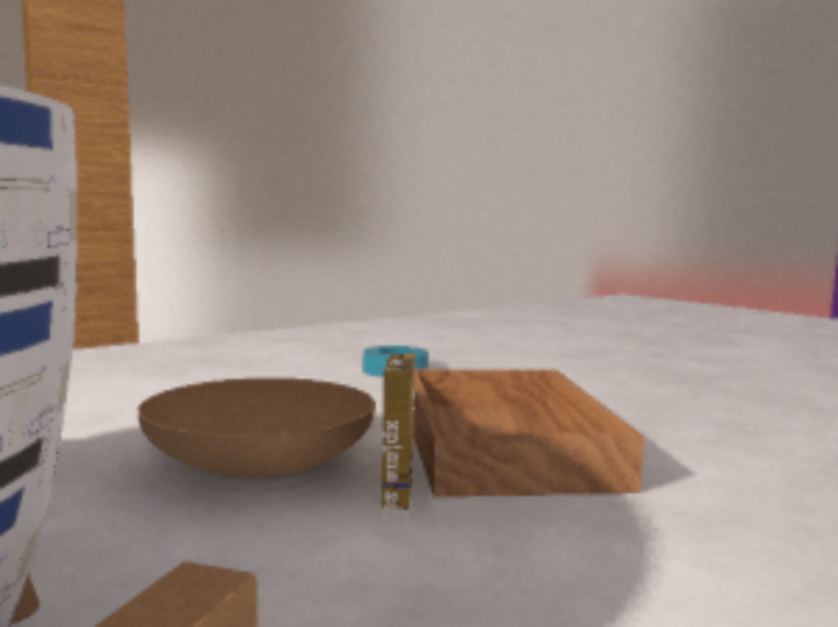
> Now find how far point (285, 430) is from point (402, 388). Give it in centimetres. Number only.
15
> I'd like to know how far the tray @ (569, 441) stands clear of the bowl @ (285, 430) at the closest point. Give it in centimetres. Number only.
3
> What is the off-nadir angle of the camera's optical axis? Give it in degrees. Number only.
82
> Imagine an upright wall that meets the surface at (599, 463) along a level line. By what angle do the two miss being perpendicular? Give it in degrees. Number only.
90
